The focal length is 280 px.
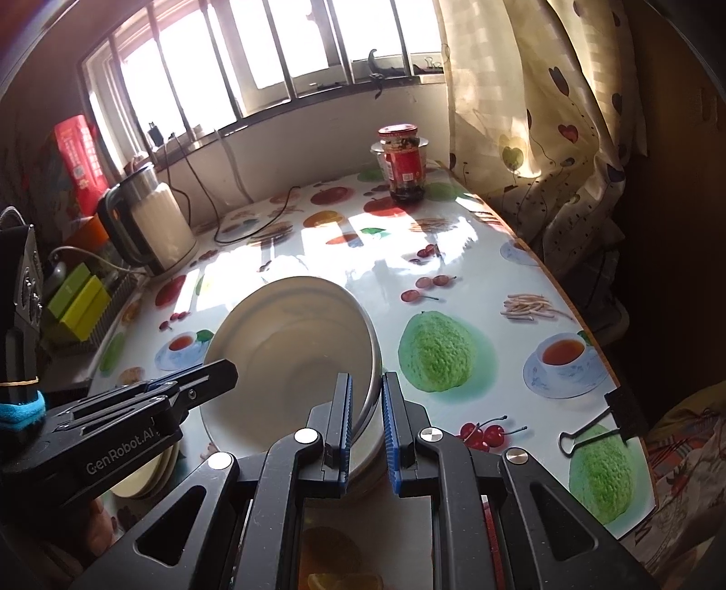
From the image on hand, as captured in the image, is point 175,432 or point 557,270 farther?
point 557,270

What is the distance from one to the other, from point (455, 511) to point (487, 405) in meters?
0.180

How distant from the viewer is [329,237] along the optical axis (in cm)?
43.0

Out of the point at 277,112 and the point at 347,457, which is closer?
the point at 347,457

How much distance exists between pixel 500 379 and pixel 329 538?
191 millimetres

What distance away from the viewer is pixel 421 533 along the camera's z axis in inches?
5.74

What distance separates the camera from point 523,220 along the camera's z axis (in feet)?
1.572

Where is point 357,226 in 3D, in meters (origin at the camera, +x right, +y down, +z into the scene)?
(-0.008, -0.131, 0.435)

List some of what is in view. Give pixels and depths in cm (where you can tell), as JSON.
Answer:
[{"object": "white bowl", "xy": [291, 345], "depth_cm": 17.2}, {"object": "binder clip", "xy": [604, 422]}]

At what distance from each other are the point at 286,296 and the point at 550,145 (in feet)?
1.942

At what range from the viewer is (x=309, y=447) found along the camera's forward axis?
72mm

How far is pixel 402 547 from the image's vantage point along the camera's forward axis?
0.141 m

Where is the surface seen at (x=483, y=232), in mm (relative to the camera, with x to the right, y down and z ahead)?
(170, -106, 356)

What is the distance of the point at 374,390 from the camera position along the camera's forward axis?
0.369 feet

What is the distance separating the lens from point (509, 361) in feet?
0.734

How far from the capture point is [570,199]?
1.342 ft

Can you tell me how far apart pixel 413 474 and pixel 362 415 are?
0.145 feet

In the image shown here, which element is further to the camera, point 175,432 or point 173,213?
point 173,213
